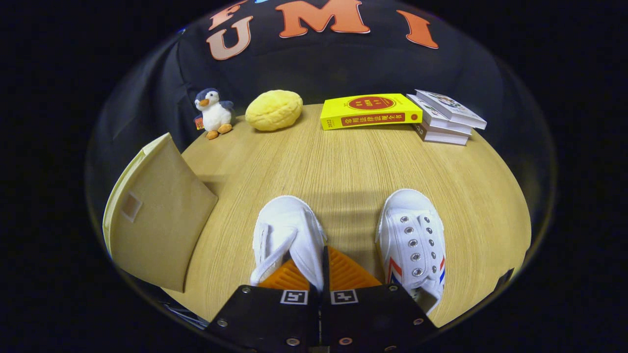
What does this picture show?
A fisheye view of a gripper over a wooden table with a pair of white shoes, books, a stuffed toy, a yellow plush item and a tan box-like object.
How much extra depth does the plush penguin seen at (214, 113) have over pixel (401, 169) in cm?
15.1 cm
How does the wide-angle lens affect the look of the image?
It gives a curved fisheye view with black, dark corners.
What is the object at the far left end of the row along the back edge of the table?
A plush penguin
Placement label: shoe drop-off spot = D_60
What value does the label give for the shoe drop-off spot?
D_60
